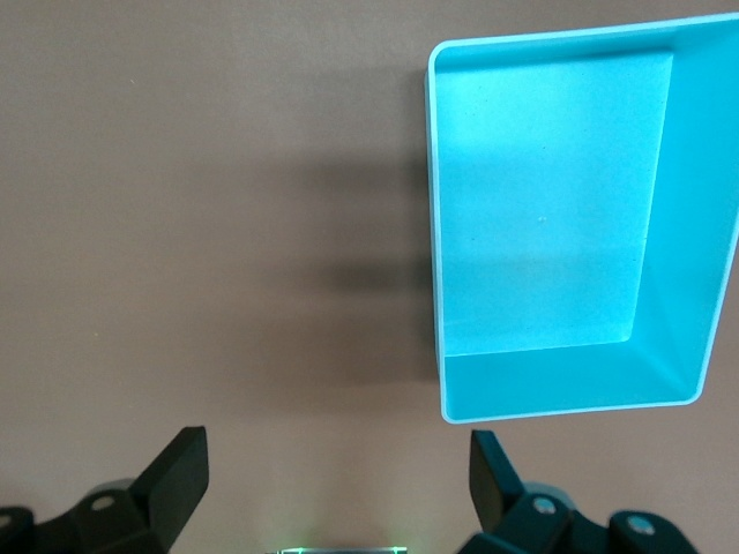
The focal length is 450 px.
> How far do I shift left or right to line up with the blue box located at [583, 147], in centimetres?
Right: 21.3 centimetres.
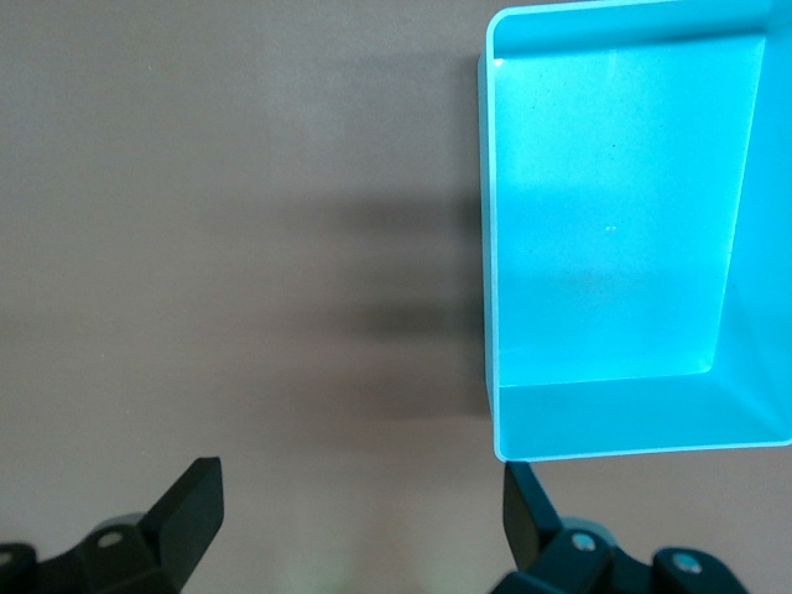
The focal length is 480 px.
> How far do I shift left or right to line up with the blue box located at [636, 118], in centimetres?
Right: 20.6 centimetres.
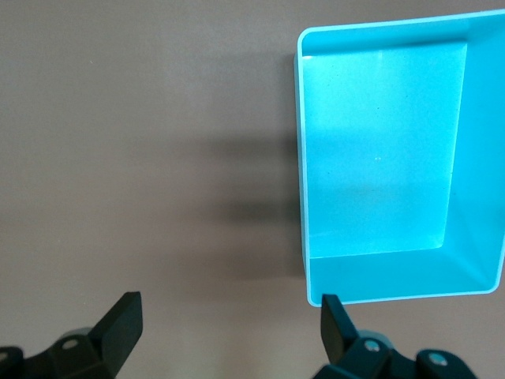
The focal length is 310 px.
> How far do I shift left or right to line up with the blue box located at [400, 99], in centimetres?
Right: 20.7 centimetres.
